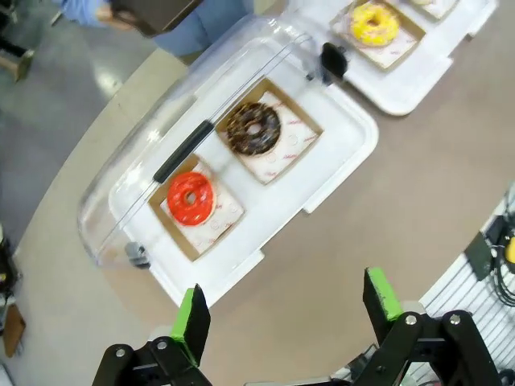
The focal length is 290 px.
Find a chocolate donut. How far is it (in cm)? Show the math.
Position in the image: (254, 122)
Endpoints: (227, 129), (280, 129)
Apparent size = 280 − 227 = 53 px
True size ≈ 8.9 cm
Depth = focal length × true size ÷ apparent size = 290 × 8.9 ÷ 53 = 48.7 cm
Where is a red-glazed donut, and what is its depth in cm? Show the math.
Position in the image: (190, 199)
Endpoints: (191, 172), (191, 225)
Apparent size = 225 − 172 = 53 px
True size ≈ 9.0 cm
Depth = focal length × true size ÷ apparent size = 290 × 9.0 ÷ 53 = 49.2 cm
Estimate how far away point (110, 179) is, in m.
0.362
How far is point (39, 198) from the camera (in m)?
1.792
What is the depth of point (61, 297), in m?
1.646
